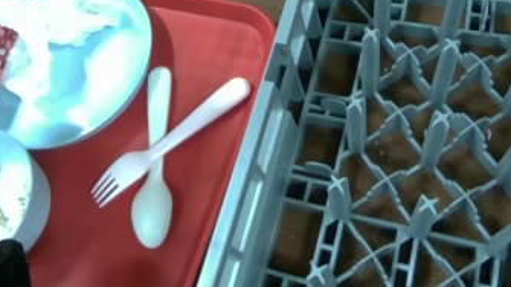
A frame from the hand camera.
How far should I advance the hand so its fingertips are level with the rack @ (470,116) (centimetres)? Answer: Roughly 26.3 cm ahead of the tips.
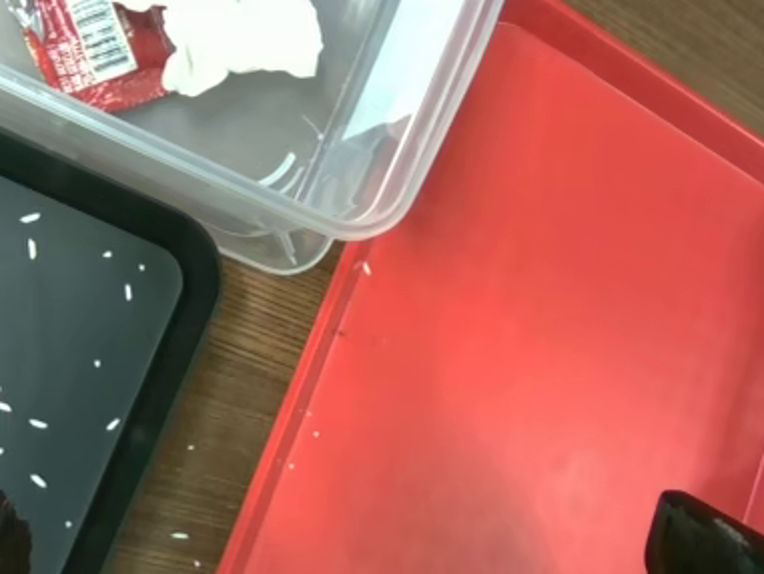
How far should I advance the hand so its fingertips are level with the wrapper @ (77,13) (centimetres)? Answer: Roughly 18.8 cm ahead of the tips.
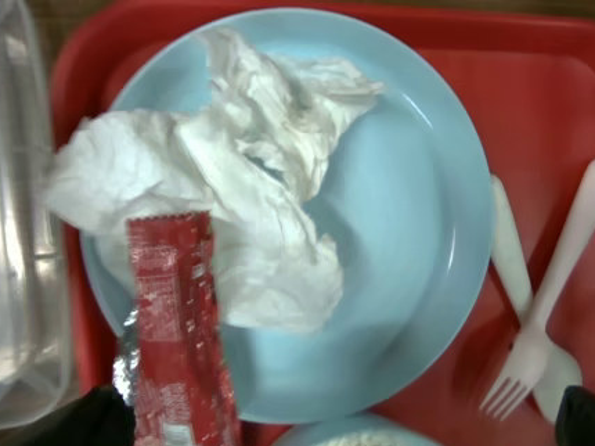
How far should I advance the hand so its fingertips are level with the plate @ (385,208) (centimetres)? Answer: Roughly 14.2 cm ahead of the tips.
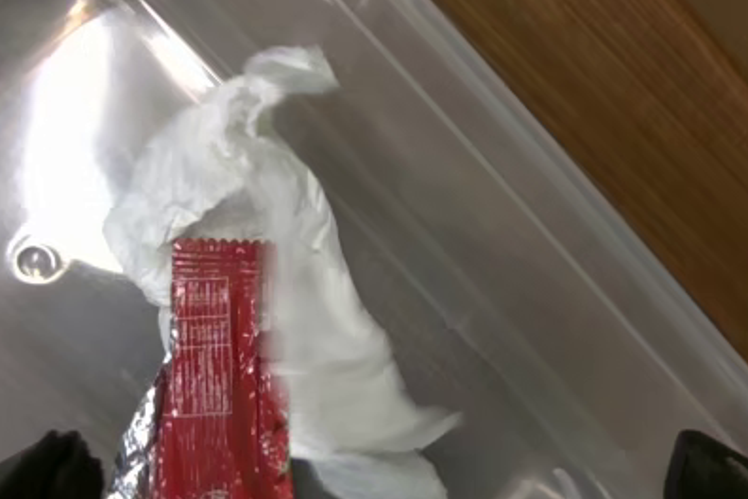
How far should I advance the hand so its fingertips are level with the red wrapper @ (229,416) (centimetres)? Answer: Roughly 5.7 cm ahead of the tips.
